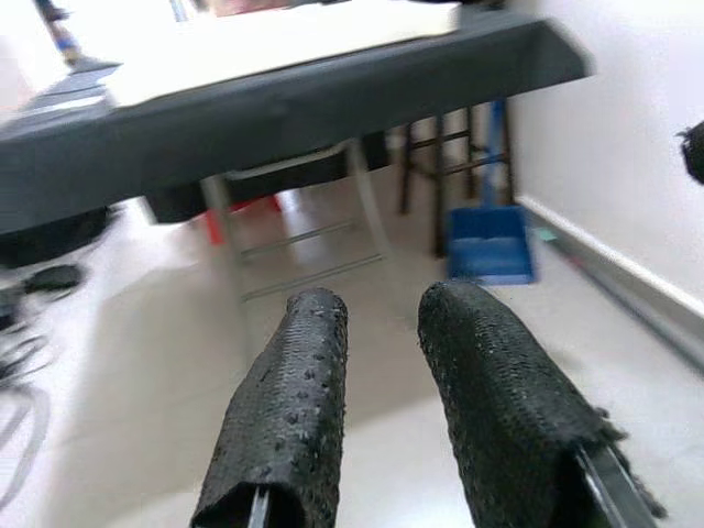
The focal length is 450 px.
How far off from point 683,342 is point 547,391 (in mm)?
1118

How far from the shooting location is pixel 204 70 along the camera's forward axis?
653mm

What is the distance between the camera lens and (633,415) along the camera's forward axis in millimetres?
836

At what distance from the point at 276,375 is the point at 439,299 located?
40mm

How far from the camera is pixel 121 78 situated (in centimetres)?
61.1

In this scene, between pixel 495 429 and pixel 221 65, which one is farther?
pixel 221 65

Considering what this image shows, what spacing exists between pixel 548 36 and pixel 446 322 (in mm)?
778

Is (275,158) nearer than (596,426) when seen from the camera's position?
No

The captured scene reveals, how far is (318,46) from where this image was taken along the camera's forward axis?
0.699 m

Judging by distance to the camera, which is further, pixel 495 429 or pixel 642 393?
pixel 642 393

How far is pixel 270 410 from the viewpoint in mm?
60

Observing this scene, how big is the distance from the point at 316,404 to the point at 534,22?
81.6 cm

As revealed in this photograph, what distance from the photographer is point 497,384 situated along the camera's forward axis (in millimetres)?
66

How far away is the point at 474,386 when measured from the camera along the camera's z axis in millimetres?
72

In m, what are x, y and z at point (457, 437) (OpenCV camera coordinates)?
(0.017, 0.030, 0.079)

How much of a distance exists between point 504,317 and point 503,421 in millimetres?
20

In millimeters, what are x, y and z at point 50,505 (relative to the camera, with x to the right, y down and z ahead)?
(-600, 464, 874)

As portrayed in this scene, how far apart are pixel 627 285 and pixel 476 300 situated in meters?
1.174

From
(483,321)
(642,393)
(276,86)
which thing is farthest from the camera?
(642,393)

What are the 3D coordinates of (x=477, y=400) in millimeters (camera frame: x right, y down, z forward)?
(18, 21, 70)

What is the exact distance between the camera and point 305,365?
0.069 metres

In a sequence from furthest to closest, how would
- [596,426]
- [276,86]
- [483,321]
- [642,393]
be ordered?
[642,393]
[276,86]
[483,321]
[596,426]

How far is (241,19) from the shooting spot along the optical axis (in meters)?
0.832
